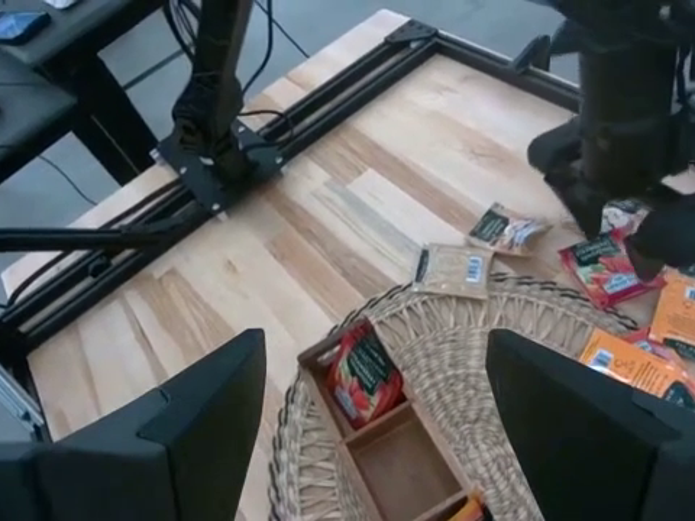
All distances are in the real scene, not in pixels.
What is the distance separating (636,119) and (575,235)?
7.70 inches

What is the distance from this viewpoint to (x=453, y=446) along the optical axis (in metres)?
0.407

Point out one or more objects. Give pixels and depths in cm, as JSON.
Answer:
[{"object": "wooden tray", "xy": [388, 449], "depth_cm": 41.0}]

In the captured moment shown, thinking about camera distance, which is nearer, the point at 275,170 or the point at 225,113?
the point at 225,113

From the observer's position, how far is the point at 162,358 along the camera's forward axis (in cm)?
53.1

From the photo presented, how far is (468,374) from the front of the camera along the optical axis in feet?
1.442

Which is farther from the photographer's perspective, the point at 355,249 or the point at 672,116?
the point at 355,249

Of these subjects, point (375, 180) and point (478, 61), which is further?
point (478, 61)

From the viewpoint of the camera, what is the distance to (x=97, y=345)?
563 millimetres

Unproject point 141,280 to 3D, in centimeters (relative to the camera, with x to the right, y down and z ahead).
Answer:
(-27.1, 2.6, 60.6)

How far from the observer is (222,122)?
56.0cm

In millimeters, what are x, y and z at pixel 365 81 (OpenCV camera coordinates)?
(27, -269, 708)

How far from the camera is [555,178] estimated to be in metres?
0.432

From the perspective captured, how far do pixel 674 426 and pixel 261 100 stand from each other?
776 millimetres

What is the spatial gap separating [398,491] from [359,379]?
0.321 ft

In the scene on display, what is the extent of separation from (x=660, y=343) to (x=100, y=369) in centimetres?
58.0

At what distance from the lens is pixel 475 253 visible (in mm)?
504

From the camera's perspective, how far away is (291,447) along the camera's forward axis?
440 millimetres
